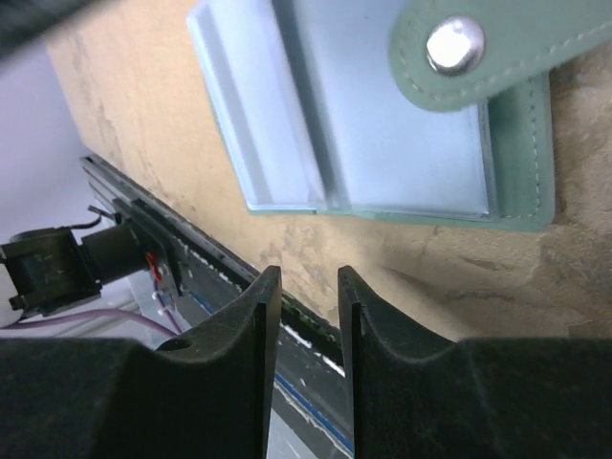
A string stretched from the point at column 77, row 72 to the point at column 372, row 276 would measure 46.9 centimeters.
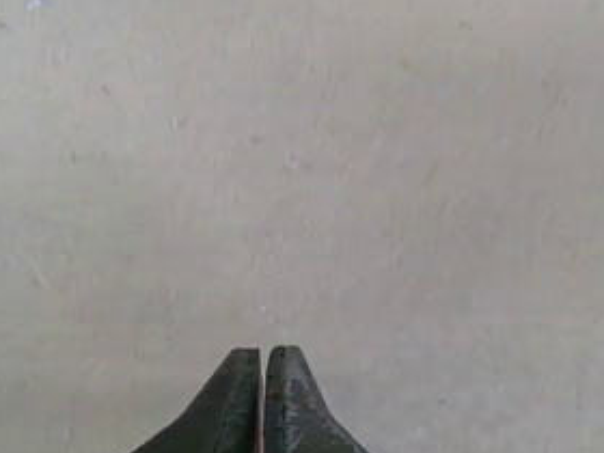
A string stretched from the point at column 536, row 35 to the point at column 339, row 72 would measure 4.8 centimeters.
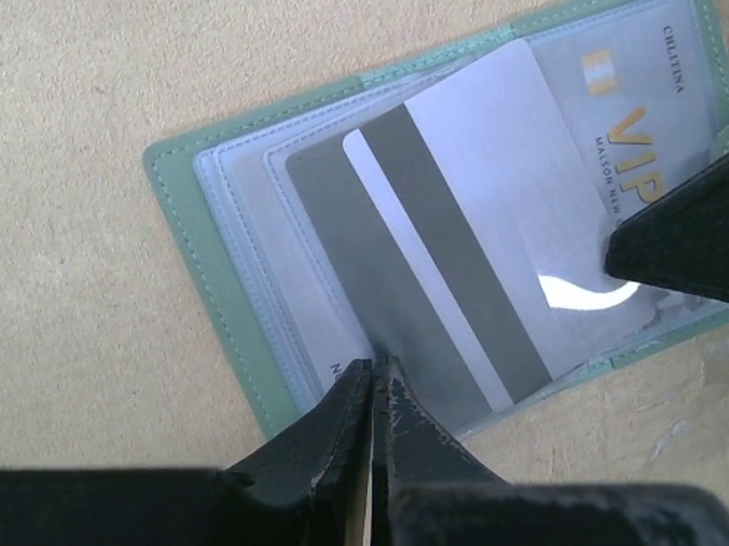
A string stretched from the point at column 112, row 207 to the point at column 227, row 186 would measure 3.0 centimeters.
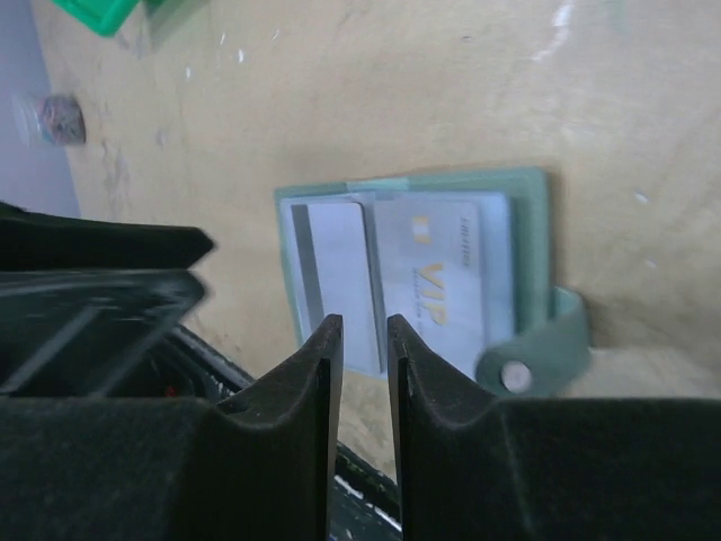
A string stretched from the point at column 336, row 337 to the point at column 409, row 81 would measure 11.2 centimeters.
